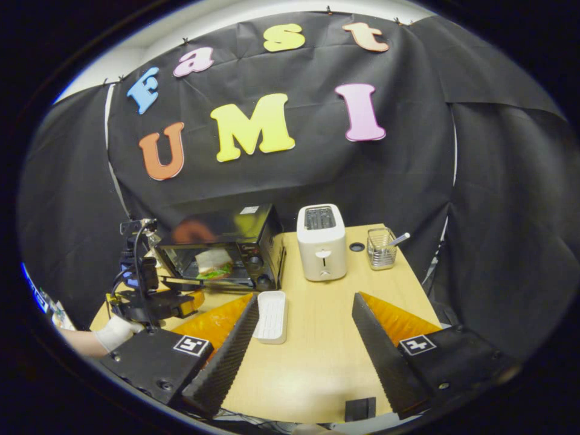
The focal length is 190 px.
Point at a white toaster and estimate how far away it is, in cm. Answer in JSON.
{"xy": [322, 248], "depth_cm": 47.5}
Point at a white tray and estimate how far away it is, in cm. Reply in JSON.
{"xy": [271, 317], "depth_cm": 40.6}
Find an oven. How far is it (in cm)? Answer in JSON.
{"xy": [224, 244], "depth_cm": 42.9}
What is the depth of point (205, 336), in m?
0.079
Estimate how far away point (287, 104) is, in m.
0.674
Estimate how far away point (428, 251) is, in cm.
93.0
